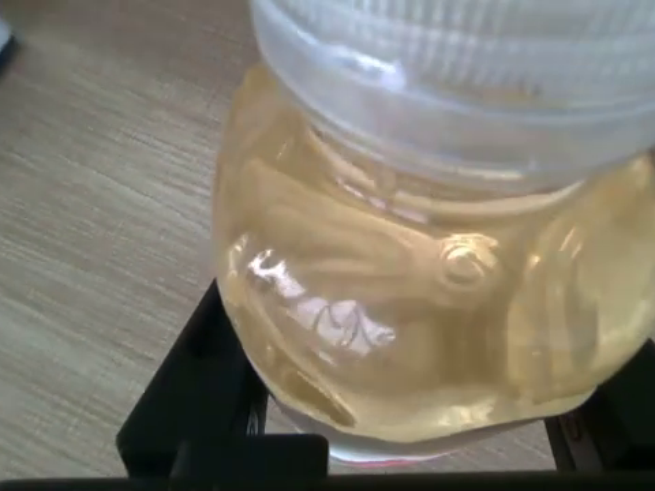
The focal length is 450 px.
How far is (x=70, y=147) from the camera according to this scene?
234mm

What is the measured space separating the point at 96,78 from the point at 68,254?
0.100 m

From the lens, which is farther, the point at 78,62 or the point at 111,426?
the point at 78,62

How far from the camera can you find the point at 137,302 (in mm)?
209

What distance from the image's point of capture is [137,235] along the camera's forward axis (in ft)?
0.716

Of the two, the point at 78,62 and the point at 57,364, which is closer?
the point at 57,364

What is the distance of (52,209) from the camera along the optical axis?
0.223 m

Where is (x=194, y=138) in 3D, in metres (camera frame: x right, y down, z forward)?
(-0.069, -0.056, 0.235)

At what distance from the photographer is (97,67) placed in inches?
9.83

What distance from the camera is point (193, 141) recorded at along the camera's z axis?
0.234m

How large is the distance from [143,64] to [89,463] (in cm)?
20.0

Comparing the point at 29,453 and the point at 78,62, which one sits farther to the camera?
the point at 78,62

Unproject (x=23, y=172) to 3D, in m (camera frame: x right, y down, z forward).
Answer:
(-0.152, -0.037, 0.230)

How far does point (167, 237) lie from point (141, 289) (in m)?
0.027

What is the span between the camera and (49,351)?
0.202m

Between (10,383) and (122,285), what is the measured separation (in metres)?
0.060

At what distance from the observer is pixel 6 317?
0.680 ft

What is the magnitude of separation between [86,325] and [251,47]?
6.63 inches

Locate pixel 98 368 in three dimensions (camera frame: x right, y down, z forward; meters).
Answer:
(-0.100, 0.054, 0.200)

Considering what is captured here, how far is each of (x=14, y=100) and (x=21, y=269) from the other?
3.76 inches

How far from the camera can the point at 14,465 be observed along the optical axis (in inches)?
7.44
